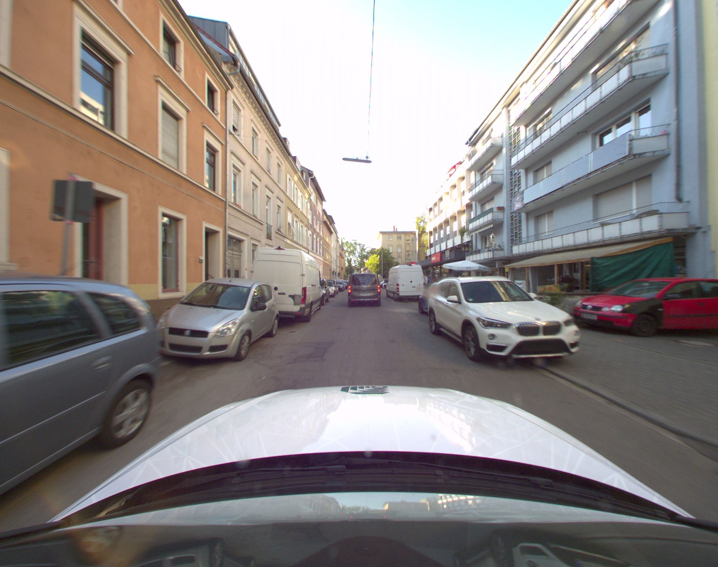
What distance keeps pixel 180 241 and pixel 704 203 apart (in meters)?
17.0

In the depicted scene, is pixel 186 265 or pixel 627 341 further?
pixel 186 265

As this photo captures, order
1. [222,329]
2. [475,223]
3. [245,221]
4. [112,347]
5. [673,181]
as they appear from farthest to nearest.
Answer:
1. [475,223]
2. [245,221]
3. [673,181]
4. [222,329]
5. [112,347]

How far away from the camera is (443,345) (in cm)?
686

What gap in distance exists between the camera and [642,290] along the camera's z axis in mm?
7503

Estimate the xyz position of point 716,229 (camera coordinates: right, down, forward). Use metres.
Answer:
(10.67, -1.59, 8.48)

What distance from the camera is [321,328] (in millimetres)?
9469

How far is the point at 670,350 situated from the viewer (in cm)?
554

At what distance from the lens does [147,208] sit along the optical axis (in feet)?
27.0

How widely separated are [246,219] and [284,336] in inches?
378

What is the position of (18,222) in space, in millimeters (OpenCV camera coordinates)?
(-6111, -1075, 5150)

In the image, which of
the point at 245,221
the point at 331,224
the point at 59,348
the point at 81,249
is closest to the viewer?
the point at 59,348

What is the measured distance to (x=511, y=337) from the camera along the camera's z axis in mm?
4902

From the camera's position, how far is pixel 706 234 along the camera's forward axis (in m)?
8.86

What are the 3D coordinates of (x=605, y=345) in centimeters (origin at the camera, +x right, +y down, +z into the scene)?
(523, 130, 610)

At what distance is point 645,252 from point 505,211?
12.4m

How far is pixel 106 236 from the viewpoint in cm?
736

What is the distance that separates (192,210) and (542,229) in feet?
60.2

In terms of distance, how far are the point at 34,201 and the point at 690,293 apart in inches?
585

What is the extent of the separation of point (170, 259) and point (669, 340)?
14164mm

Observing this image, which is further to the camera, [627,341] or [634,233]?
[634,233]

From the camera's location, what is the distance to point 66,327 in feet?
7.50

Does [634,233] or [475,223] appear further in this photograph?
[475,223]
